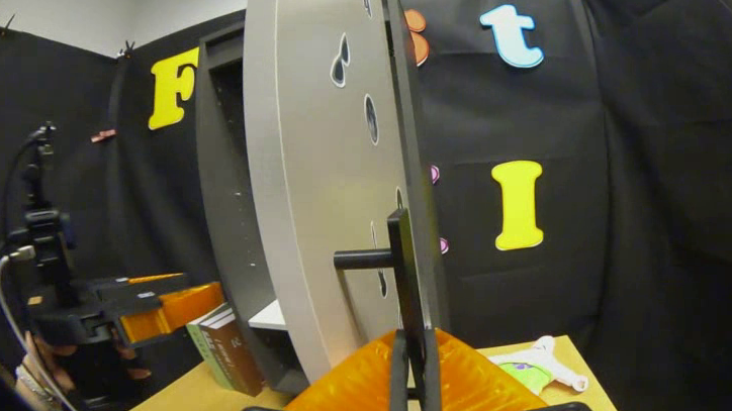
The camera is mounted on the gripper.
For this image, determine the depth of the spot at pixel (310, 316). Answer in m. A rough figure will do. 0.11 metres
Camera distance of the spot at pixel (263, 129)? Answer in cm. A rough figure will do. 10 centimetres
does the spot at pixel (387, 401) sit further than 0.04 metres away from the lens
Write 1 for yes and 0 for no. 1
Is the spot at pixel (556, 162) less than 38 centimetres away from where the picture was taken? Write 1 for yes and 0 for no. 0
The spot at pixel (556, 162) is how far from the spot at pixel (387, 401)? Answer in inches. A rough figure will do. 36 inches
